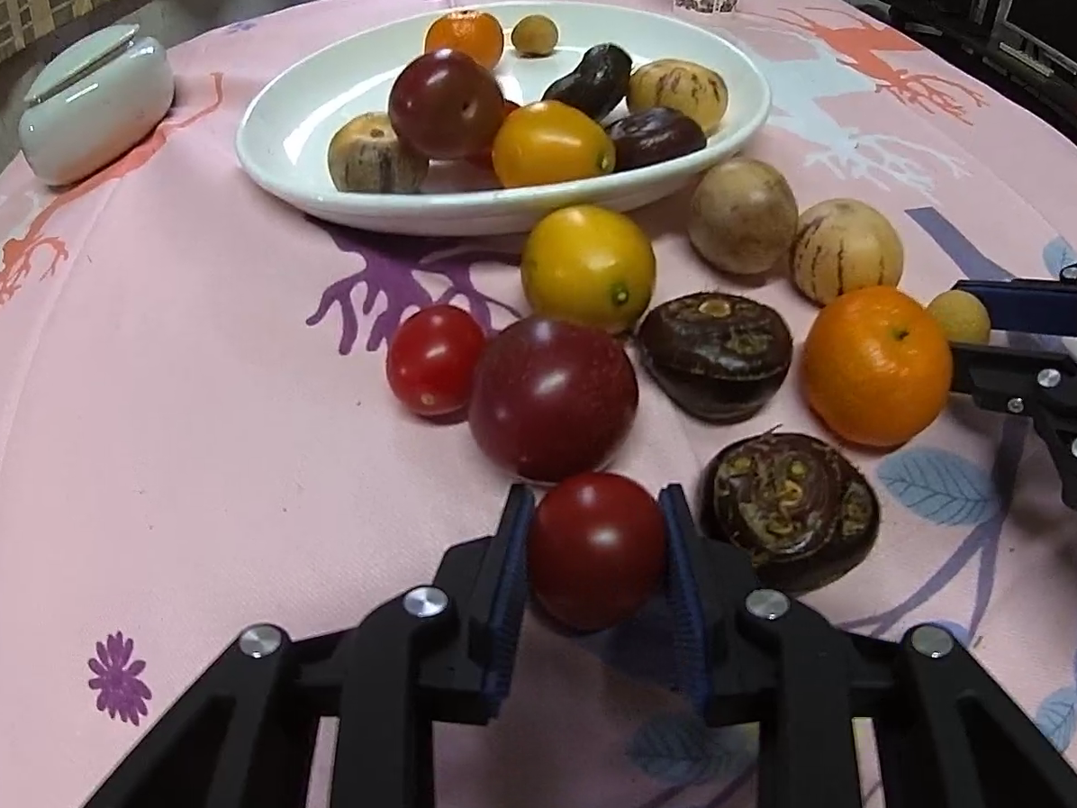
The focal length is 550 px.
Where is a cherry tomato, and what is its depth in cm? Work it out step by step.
Location: (436, 349)
Opposite edges: (417, 413), (448, 306)
Apparent size = sqrt((448 - 417)**2 + (413 - 306)**2) = 111 px
Real size ~ 2.9 cm
Depth = focal length * real size / apparent size = 550 * 2.9 / 111 = 14.4 cm
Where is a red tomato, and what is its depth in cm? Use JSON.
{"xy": [595, 535], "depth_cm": 10.2}
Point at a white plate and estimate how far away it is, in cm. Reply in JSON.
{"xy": [285, 129], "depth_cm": 22.8}
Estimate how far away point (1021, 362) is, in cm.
12.2
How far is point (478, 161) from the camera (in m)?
0.18
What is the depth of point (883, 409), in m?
0.13
